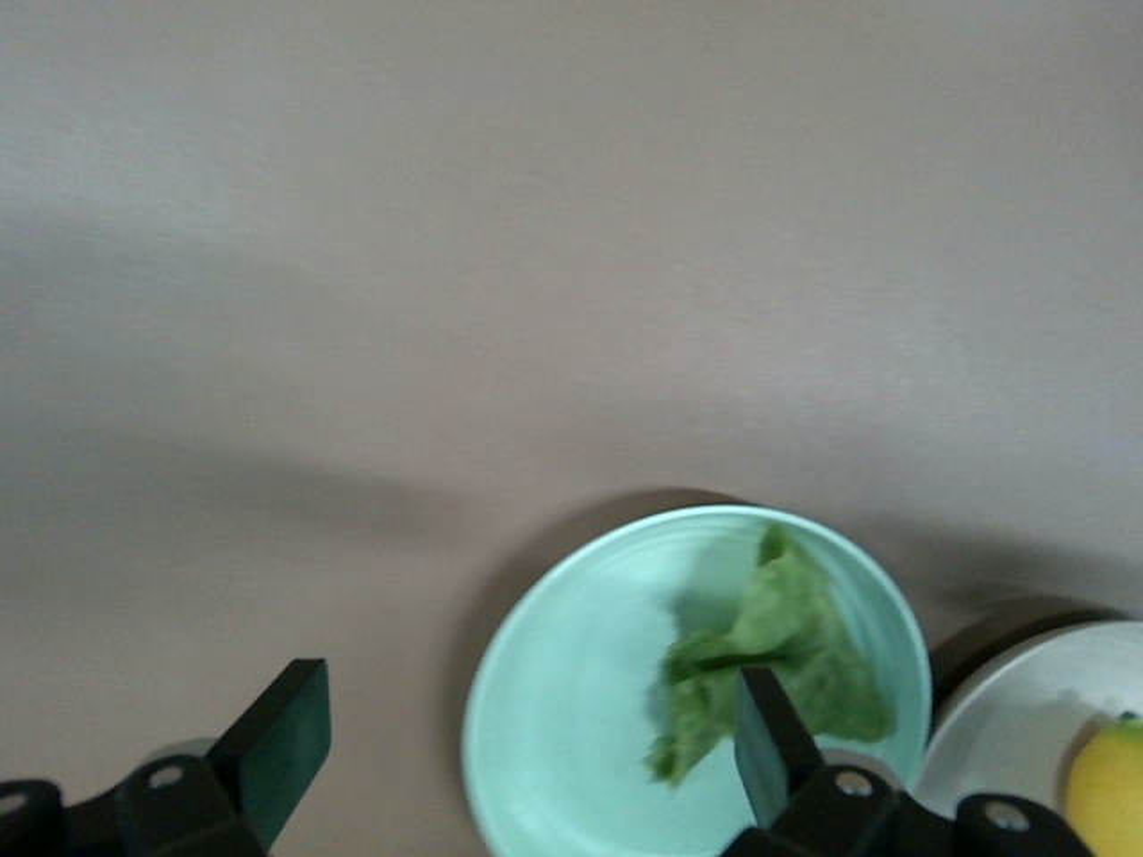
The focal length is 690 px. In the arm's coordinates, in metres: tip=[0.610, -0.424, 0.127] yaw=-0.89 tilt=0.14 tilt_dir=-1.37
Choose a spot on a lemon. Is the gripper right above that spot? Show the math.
Lemon: at (1106, 786)
Where the gripper would land: (515, 542)
Error right in the picture ≈ 0.248 m
Error up in the picture ≈ -0.112 m
Picture right, in the arm's axes = (cos(yaw), sin(yaw)) = (cos(-0.89), sin(-0.89)) = (0.629, -0.777)
Picture up, in the arm's axes = (-sin(yaw), cos(yaw)) = (0.777, 0.629)
Move = error right * picture right + error up * picture up = 0.248 * (0.629, -0.777) + (-0.112) * (0.777, 0.629) = (0.069, -0.263) m
Goal = tip + move = (0.610, -0.424) + (0.069, -0.263) = (0.679, -0.687) m
Distance to move = sqrt(0.069^2 + (-0.263)^2) = 0.272 m
Lined up (within 0.02 m)? 0.272 >= 0.02, so no
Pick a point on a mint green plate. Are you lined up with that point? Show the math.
Mint green plate: at (556, 716)
Where the gripper would land: (515, 542)
Error right in the picture ≈ 0.014 m
Error up in the picture ≈ -0.073 m
Picture right, in the arm's axes = (cos(yaw), sin(yaw)) = (cos(-0.89), sin(-0.89)) = (0.629, -0.777)
Picture up, in the arm's axes = (-sin(yaw), cos(yaw)) = (0.777, 0.629)
Move = error right * picture right + error up * picture up = 0.014 * (0.629, -0.777) + (-0.073) * (0.777, 0.629) = (-0.048, -0.057) m
Goal = tip + move = (0.610, -0.424) + (-0.048, -0.057) = (0.562, -0.481) m
Distance to move = sqrt((-0.048)^2 + (-0.057)^2) = 0.075 m
Lined up (within 0.02 m)? 0.075 >= 0.02, so no
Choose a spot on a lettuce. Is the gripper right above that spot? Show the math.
Lettuce: at (768, 652)
Where the gripper would land: (515, 542)
Error right in the picture ≈ 0.102 m
Error up in the picture ≈ -0.046 m
Picture right, in the arm's axes = (cos(yaw), sin(yaw)) = (cos(-0.89), sin(-0.89)) = (0.629, -0.777)
Picture up, in the arm's axes = (-sin(yaw), cos(yaw)) = (0.777, 0.629)
Move = error right * picture right + error up * picture up = 0.102 * (0.629, -0.777) + (-0.046) * (0.777, 0.629) = (0.028, -0.108) m
Goal = tip + move = (0.610, -0.424) + (0.028, -0.108) = (0.638, -0.532) m
Distance to move = sqrt(0.028^2 + (-0.108)^2) = 0.112 m
Lined up (within 0.02 m)? 0.112 >= 0.02, so no
